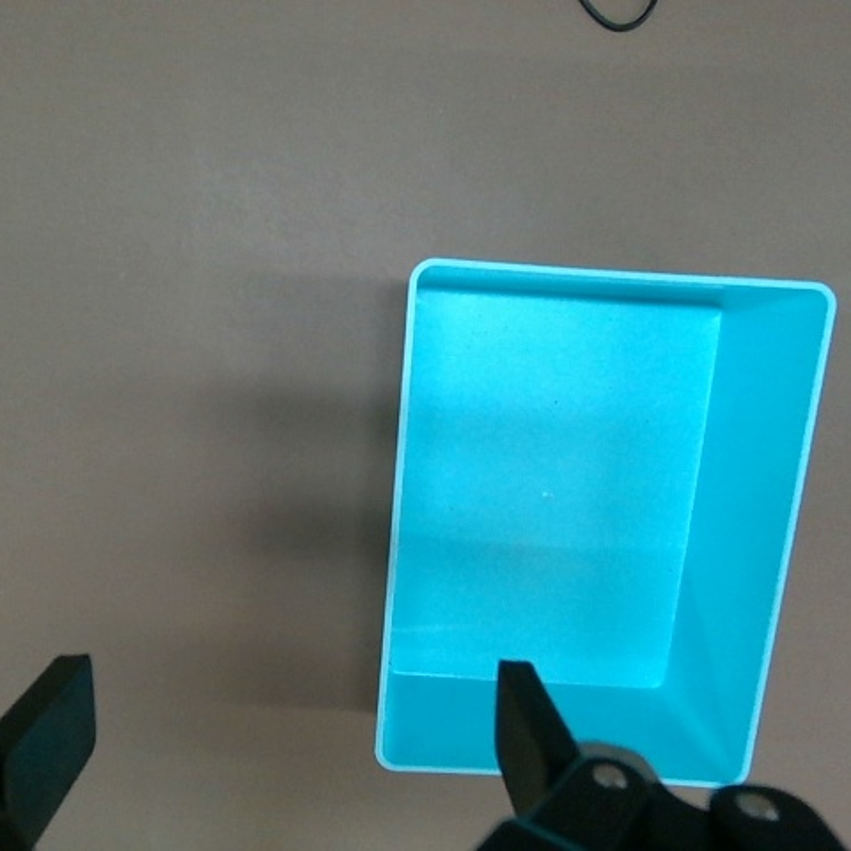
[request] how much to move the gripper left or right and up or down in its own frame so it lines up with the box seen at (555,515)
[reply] 6.7 inches to the right / 1.8 inches down
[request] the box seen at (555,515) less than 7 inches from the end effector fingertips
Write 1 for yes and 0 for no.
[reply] 0
